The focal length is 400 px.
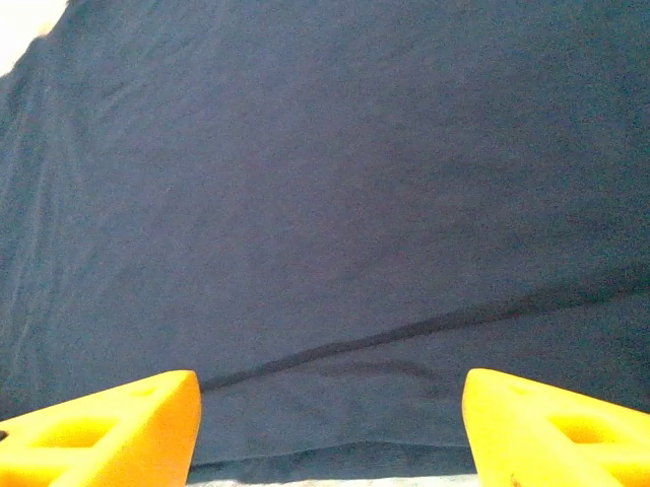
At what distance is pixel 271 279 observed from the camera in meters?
0.224

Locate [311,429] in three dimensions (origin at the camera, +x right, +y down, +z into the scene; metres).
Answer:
(-0.009, 0.094, 0.196)

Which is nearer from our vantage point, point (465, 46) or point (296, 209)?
point (465, 46)

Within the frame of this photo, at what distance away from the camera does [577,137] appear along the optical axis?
0.154 metres

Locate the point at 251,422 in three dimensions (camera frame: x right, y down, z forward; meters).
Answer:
(-0.043, 0.100, 0.216)

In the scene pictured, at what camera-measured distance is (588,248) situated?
5.77 inches

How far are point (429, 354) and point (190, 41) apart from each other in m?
0.283

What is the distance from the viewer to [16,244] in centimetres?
41.5

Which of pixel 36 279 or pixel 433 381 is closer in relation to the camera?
pixel 433 381

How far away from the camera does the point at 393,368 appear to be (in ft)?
0.588

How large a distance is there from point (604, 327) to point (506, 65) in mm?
114

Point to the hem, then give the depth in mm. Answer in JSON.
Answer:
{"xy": [335, 407], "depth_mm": 191}

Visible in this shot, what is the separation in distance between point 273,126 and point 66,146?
26.9cm

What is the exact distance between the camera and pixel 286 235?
223 mm

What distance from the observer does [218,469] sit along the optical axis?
0.224 metres

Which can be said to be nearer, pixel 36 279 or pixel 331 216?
pixel 331 216

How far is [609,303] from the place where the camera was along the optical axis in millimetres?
140

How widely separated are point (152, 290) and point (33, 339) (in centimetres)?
18.2
